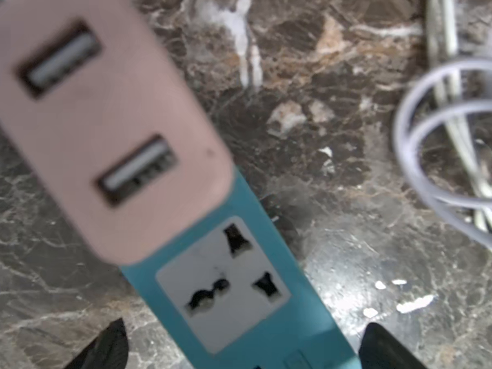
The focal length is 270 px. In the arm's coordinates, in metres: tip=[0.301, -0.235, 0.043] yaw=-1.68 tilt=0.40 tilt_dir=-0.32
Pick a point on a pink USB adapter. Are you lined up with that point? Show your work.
Pink USB adapter: pixel (92, 112)
Going straight down, the gripper lands at: (238, 335)
Gap right in the picture ≈ -0.025 m
Gap up in the picture ≈ 0.064 m
Picture right, in the arm's axes = (cos(yaw), sin(yaw)) = (cos(-1.68), sin(-1.68)) = (-0.109, -0.994)
Picture up, in the arm's axes = (-sin(yaw), cos(yaw)) = (0.994, -0.109)
Move = gap right × picture right + gap up × picture up = -0.025 × (-0.109, -0.994) + 0.064 × (0.994, -0.109) = (0.066, 0.018) m
Goal = tip + move = (0.301, -0.235) + (0.066, 0.018) = (0.367, -0.217) m
Distance to move = √(0.066² + 0.018²) = 0.068 m
Lined up (within 0.02 m)? 0.068 ≥ 0.02, so no
